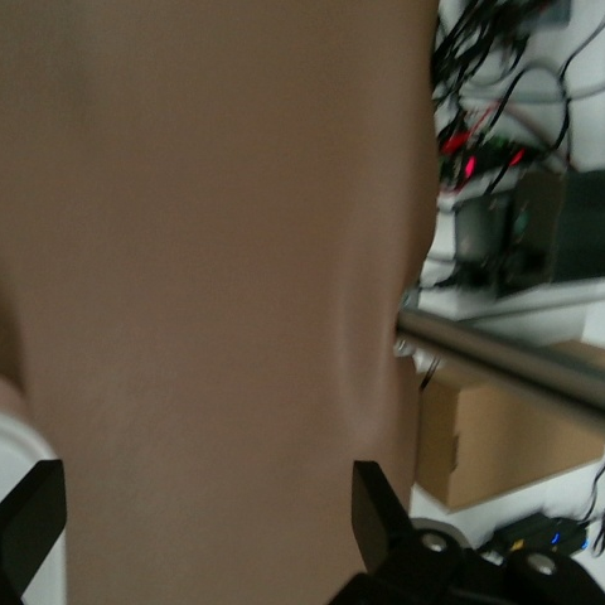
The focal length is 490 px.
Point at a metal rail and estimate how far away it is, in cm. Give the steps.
Location: (538, 372)
Opposite edges: (515, 386), (534, 345)
Size in pixels = √((534 − 515)² + (386 − 345)²) = 45 px
Actual size ≈ 3.9 cm
Depth = focal length × actual size ÷ size in pixels = 490 × 3.9 ÷ 45 = 42.5 cm
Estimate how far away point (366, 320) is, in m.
0.555
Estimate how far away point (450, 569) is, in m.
0.096
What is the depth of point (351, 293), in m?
0.535
